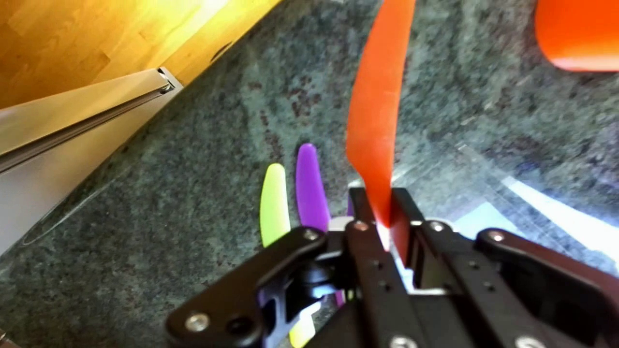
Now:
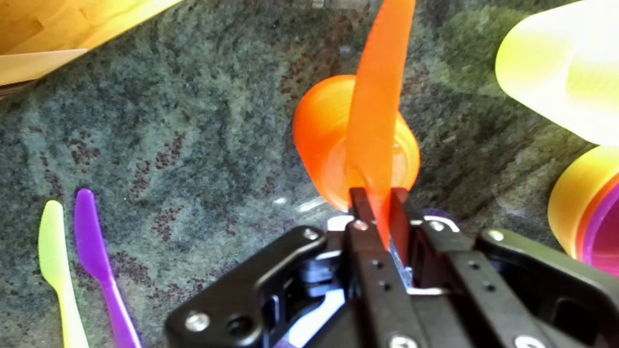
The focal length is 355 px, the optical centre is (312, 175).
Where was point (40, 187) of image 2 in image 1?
[260, 152]
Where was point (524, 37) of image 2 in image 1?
out of view
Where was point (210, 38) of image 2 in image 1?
out of view
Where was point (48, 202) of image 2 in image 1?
[269, 166]
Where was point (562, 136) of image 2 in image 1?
out of view
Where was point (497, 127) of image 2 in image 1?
out of view
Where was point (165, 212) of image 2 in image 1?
hidden
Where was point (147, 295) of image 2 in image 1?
hidden
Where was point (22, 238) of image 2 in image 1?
[243, 213]
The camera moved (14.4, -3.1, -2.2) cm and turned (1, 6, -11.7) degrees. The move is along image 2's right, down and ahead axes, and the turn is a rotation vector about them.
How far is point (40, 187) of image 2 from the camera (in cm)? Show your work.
Same point in image 1: (260, 152)
Lens distortion: small
Corrected for the turn = (260, 152) rotated by (-1, -6, 11.7) degrees = (227, 144)
Parallax in x = 227 − 40 = 187 px
Pixels from centre = 227 − 312 = -85 px
Depth = (focal length × move right − pixels from centre × move ahead) / parallax = (355 × 14.4 − (-85) × (-2.2)) / 187 = (5112 − 187) / 187 = 4925 / 187 = 26.3 cm
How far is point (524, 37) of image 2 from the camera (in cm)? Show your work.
Same point in image 1: out of view, so can't triangulate
Depth by eye ≈ 21.7 cm
